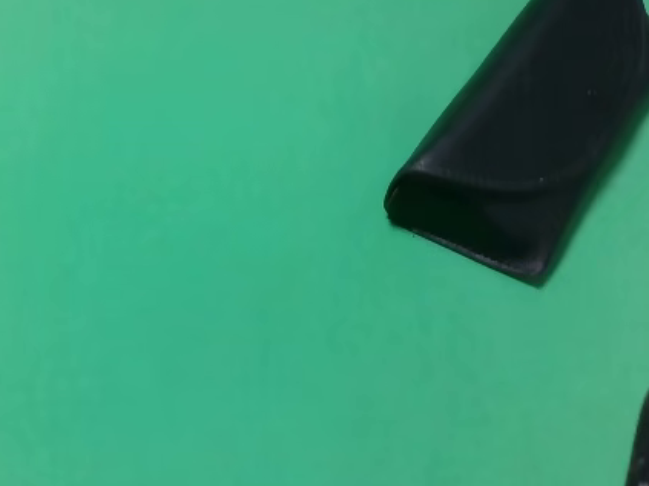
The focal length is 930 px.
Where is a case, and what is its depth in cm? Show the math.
Pixel: (536, 118)
Edges: (454, 251), (642, 1)
Size in pixels = sqrt((642 - 454)^2 + (251 - 1)^2) = 313 px
Actual size: about 14.9 cm
Depth = focal length * actual size / size in pixels = 930 * 14.9 / 313 = 44.3 cm
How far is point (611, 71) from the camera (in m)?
0.421
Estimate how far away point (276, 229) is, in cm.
42.5
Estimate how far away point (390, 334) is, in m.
0.394
